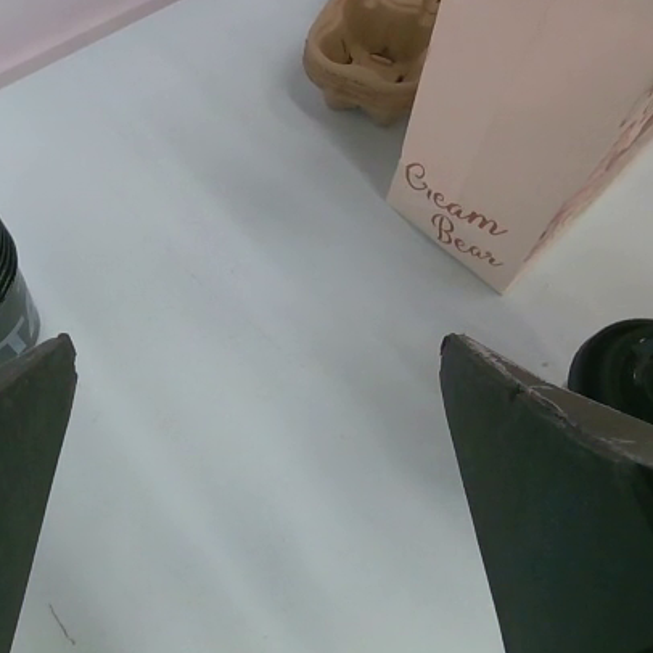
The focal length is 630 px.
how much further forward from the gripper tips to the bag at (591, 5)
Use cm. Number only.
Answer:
18.0
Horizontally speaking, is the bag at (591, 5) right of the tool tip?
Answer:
yep
